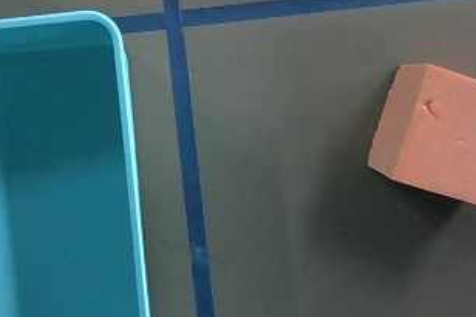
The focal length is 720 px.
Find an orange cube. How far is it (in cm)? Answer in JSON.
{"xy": [456, 135], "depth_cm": 35.6}
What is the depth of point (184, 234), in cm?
41.1
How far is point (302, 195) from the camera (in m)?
0.413
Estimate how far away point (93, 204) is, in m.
0.407
